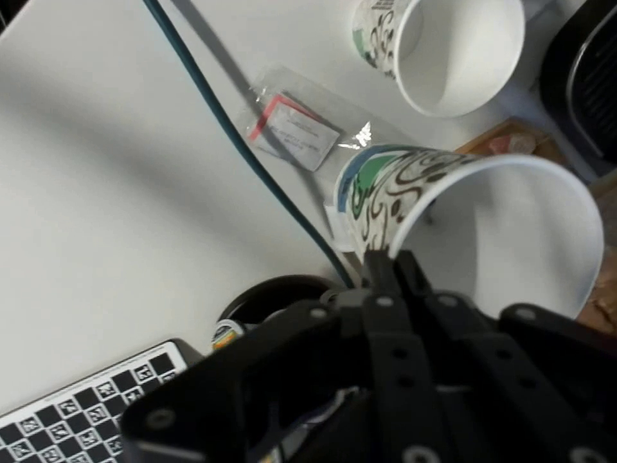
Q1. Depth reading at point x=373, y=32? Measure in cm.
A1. 32.9 cm.

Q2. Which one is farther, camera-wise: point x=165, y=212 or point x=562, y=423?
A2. Point x=165, y=212.

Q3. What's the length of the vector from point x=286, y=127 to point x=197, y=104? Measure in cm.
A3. 7.4 cm.

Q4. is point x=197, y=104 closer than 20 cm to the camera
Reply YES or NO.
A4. NO.

